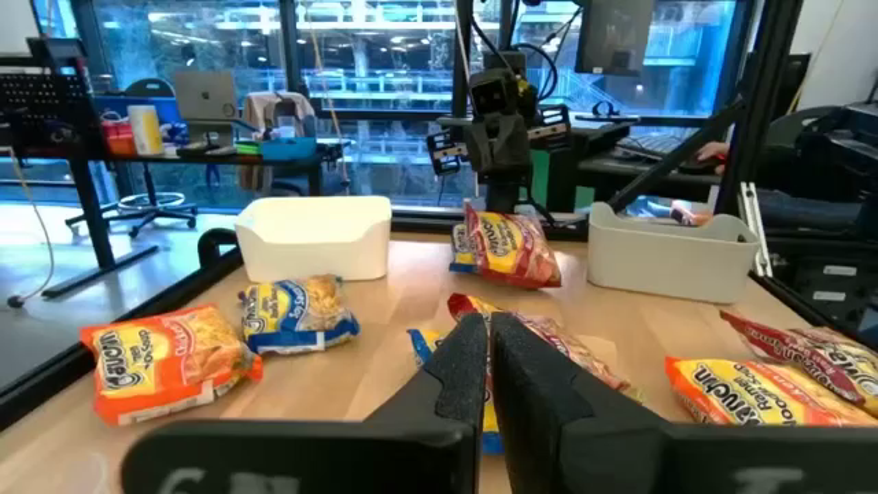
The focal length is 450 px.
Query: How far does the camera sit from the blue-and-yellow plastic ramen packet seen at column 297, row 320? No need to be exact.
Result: 44 cm
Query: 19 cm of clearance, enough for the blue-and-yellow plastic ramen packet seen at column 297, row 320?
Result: Yes
